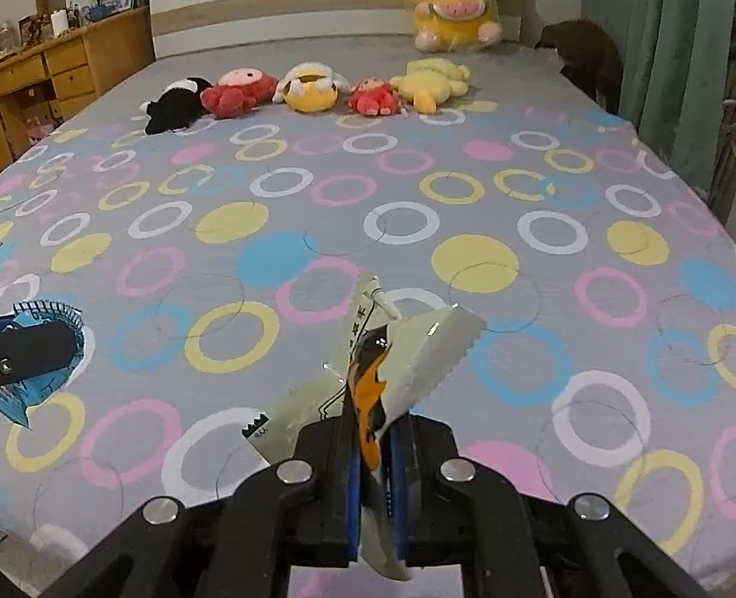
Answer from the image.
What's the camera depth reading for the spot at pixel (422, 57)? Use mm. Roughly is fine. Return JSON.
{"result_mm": 1371}
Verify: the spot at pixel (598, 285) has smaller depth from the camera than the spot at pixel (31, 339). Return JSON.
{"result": false}
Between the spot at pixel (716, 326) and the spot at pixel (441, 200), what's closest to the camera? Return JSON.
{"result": "spot at pixel (716, 326)"}
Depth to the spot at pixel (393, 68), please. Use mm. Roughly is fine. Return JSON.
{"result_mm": 1268}
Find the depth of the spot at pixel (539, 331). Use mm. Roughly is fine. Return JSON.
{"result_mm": 440}
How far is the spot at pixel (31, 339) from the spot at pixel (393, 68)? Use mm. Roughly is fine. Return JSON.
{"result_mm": 1395}
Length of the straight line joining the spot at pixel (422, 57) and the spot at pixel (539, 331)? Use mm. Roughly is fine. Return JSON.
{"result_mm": 1297}
